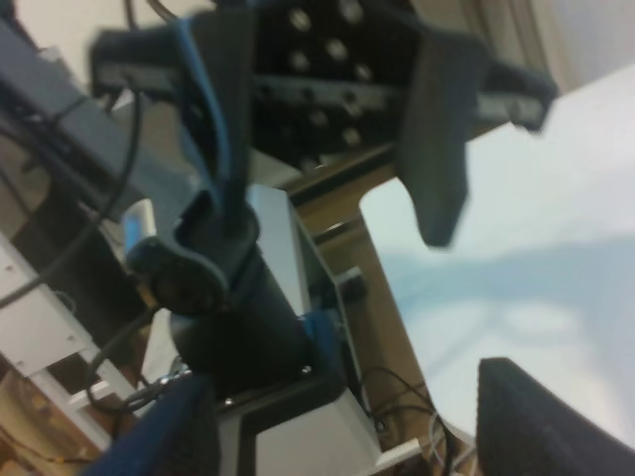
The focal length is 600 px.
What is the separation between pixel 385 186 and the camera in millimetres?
744

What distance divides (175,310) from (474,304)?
0.800ft

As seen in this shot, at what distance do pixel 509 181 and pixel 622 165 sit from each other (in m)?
0.106

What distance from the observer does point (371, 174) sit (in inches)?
87.80

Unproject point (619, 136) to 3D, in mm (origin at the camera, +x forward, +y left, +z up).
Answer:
(613, -309, 107)

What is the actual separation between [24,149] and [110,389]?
23.05 inches

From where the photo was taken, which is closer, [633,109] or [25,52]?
[25,52]

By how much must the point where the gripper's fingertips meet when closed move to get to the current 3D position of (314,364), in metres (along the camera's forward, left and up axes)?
(0.349, 0.006, -0.065)

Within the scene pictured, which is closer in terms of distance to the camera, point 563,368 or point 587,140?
point 563,368

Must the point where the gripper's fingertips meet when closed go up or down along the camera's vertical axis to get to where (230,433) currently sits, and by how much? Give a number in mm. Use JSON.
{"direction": "down", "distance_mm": 104}

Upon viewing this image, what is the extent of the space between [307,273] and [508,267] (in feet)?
2.627

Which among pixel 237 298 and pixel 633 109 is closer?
pixel 237 298

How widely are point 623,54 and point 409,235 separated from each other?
2.553 ft

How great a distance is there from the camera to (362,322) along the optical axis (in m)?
1.488

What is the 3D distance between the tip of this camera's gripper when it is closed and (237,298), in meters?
0.295

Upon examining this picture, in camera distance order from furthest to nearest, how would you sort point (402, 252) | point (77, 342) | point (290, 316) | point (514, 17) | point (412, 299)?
point (514, 17), point (77, 342), point (402, 252), point (412, 299), point (290, 316)

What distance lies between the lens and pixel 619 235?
1.614 feet

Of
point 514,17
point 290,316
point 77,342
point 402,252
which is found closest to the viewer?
point 290,316

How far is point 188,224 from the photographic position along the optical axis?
39.7cm

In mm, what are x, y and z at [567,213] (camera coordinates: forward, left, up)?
(545, -227, 26)

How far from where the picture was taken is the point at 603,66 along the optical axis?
3.996 ft

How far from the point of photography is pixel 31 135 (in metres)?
0.376

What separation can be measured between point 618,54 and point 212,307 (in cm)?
106.3

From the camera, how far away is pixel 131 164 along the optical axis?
1.291ft

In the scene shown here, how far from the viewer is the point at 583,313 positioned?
438 mm

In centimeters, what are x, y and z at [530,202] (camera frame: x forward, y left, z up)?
(58.4, -20.9, 3.8)

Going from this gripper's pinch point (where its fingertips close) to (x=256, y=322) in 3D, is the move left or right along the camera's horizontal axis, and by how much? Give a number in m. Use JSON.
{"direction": "left", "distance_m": 0.047}
